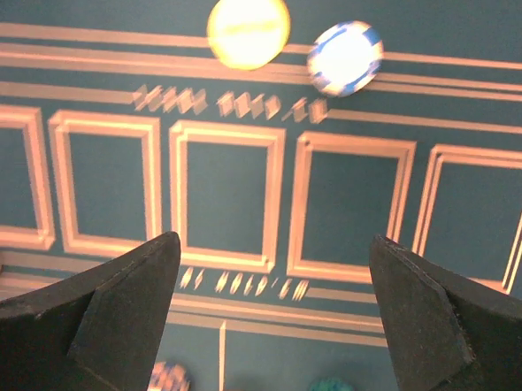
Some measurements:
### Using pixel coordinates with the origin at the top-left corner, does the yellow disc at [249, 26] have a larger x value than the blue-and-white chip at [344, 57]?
no

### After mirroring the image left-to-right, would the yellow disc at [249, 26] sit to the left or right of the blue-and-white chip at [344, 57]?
right

